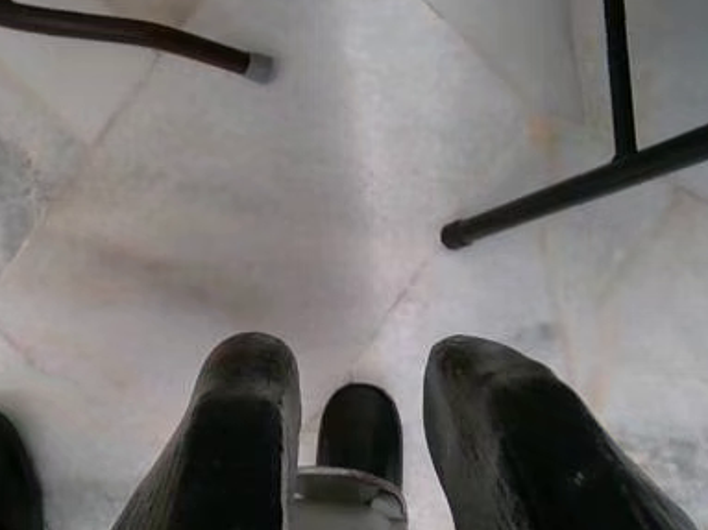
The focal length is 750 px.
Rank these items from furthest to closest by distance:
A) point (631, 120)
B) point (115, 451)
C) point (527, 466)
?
point (115, 451)
point (631, 120)
point (527, 466)

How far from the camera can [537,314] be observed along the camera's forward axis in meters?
0.68

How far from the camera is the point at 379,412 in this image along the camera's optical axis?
647 millimetres

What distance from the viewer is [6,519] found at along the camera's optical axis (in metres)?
0.60

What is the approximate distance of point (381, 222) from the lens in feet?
2.27

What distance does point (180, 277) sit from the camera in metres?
0.68

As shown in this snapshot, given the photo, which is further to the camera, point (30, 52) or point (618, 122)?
point (30, 52)

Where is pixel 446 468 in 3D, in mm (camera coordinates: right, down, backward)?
(11, 25, -92)

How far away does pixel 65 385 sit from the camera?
0.67 m

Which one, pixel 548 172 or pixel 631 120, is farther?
pixel 548 172

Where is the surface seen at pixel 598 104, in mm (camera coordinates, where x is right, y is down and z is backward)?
(221, -147, -713)

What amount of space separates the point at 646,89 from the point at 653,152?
237mm

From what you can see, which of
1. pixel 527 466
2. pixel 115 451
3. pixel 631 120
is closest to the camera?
pixel 527 466

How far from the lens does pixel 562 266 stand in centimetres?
68.5

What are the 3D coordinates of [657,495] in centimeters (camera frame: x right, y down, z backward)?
(2.7, 2.1, -6.7)

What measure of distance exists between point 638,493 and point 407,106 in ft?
2.20

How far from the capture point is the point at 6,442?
2.093 ft

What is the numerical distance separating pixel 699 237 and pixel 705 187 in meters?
0.05

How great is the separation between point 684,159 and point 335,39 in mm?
362

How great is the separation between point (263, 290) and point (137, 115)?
21.4 centimetres

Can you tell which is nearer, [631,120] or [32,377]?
[631,120]

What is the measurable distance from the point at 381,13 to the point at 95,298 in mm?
386

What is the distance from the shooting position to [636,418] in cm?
66.6
